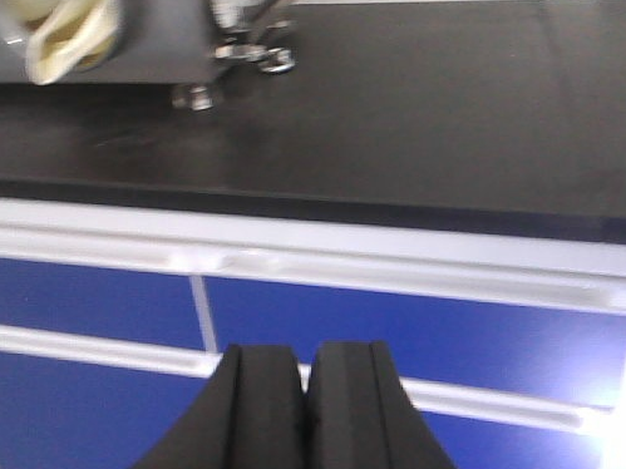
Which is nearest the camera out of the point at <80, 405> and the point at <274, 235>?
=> The point at <274, 235> is nearer the lens.
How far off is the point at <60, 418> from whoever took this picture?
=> Around 31.8 inches.
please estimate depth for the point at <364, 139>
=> Maybe 23.3 inches.
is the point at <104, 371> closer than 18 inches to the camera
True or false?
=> false
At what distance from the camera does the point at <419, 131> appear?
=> Depth: 23.6 inches.
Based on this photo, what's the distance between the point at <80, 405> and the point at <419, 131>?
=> Just about 21.1 inches.
